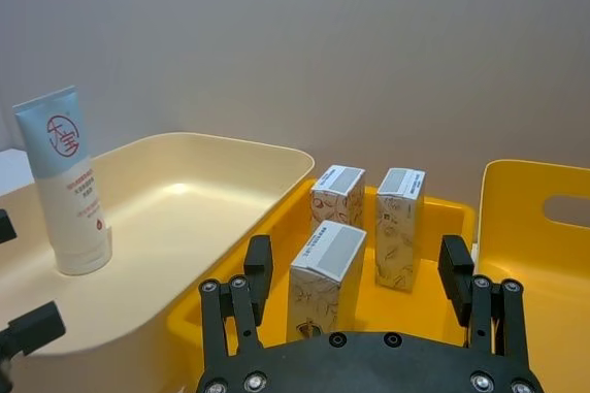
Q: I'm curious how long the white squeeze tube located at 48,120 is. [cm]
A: 17.3 cm or so.
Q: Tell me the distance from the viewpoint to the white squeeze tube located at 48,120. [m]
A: About 0.346 m.
